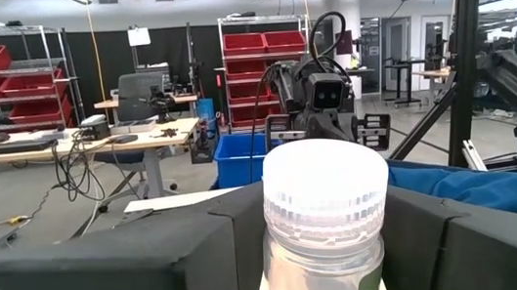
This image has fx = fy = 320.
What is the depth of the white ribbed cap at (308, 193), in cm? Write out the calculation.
True size: about 3.2 cm
Opposite edges: (264, 193), (385, 193)
Apparent size = 385 - 264 = 121 px
Depth = focal length * true size / apparent size = 320 * 3.2 / 121 = 8.5 cm
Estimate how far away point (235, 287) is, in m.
0.07
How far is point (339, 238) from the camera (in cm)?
8.0
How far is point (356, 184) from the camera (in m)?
0.08
